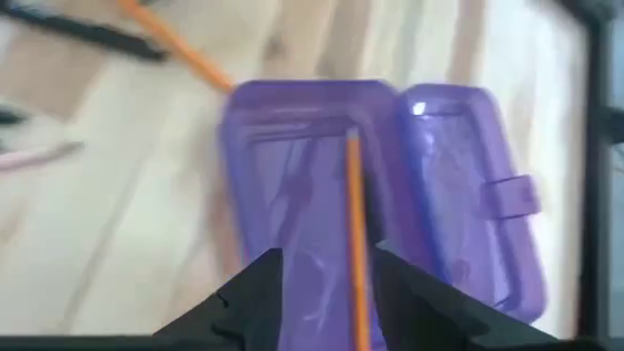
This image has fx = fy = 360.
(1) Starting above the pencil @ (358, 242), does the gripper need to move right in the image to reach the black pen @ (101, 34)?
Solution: No.
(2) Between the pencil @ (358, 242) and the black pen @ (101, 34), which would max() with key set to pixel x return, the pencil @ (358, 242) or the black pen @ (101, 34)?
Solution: The pencil.
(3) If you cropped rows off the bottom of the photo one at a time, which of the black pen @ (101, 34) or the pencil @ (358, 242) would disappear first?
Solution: The pencil.
